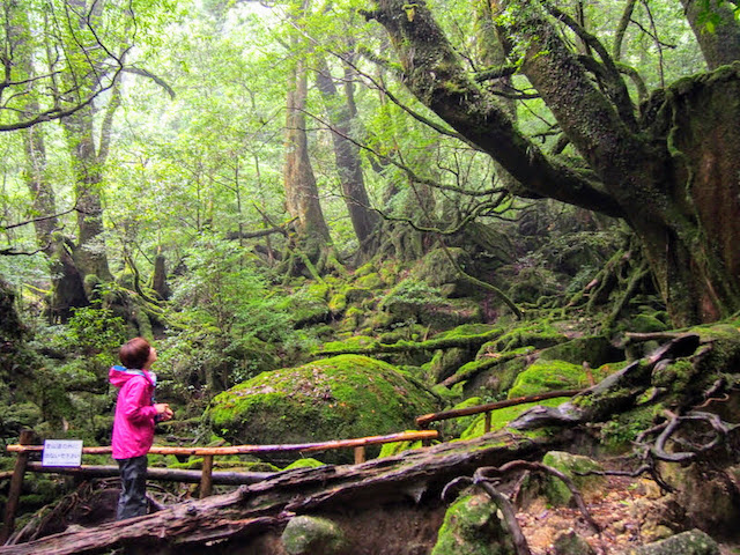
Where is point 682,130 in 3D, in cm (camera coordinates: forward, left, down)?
(564, -414, -195)

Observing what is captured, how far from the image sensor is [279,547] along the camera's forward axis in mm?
2584

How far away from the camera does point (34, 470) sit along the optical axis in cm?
391

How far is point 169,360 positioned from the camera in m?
8.27

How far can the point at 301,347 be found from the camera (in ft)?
32.6

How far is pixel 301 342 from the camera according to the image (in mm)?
9703

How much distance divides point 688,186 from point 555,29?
2.76 meters

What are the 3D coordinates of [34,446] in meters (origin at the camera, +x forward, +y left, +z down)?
(3.86, 3.05, 1.54)

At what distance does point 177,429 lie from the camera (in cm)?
777

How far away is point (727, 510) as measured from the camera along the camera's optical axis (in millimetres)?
2457

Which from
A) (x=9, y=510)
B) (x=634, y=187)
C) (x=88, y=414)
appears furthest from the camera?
(x=88, y=414)

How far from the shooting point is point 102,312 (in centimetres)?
752

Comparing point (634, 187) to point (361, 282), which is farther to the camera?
point (361, 282)

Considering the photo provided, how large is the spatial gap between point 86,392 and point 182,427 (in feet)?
5.93

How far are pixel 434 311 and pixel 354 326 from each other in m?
2.52

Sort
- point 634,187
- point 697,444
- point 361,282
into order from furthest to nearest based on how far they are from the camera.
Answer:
point 361,282, point 634,187, point 697,444

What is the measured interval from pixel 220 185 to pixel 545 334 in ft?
37.2

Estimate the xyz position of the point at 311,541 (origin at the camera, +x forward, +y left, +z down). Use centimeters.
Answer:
(247, 34, 153)

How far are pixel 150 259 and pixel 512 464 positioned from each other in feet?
52.9

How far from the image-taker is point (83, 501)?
14.2 feet

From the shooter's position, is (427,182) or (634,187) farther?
(427,182)

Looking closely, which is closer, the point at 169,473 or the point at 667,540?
the point at 667,540

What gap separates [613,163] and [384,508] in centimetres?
523
